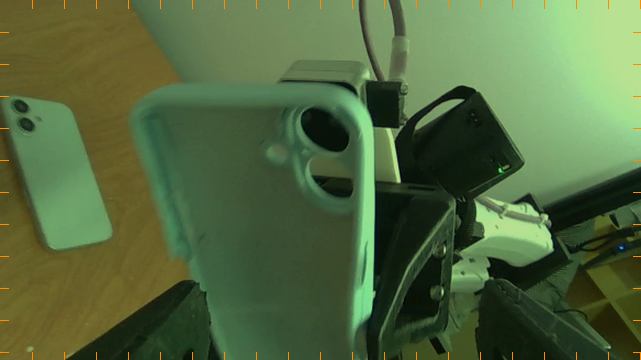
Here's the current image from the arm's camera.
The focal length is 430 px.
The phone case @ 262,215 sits 4.7 cm from the gripper's fingertips.
